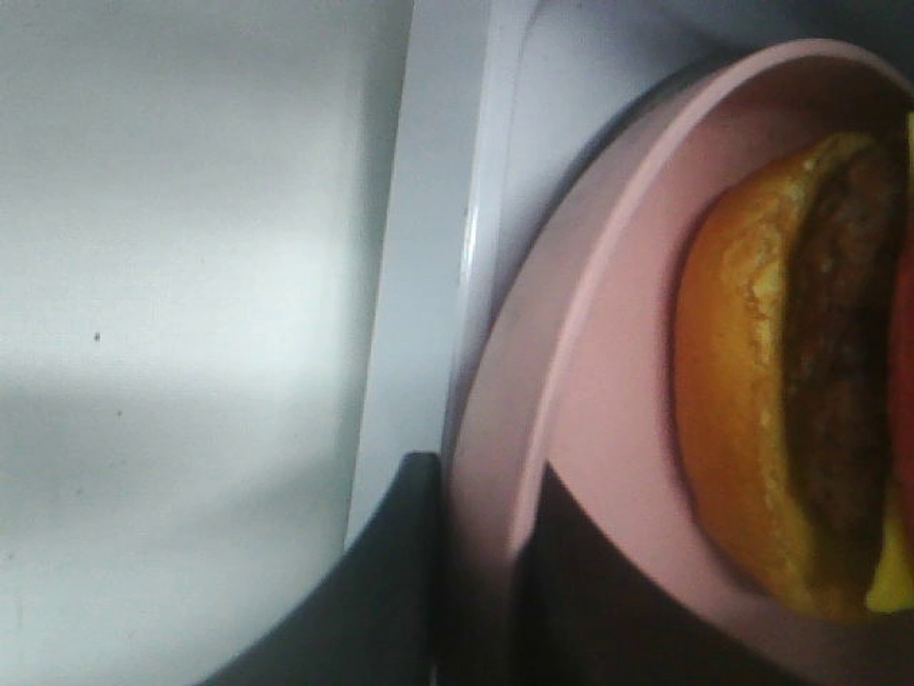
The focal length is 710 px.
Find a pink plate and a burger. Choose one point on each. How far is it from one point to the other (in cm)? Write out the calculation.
Pink plate: pixel (614, 359), depth ≈ 14.4 cm
Burger: pixel (800, 430), depth ≈ 13.7 cm
Gap in the image plane ≈ 3.6 cm
Depth gap = 14.4 - 13.7 = 0.7 cm
Total distance = sqrt(gap in the image plane^2 + depth gap^2) = sqrt(3.6^2 + 0.7^2) = 3.7 cm
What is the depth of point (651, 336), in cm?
15.1
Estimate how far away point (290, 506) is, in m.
0.156
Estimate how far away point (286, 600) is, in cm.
15.6
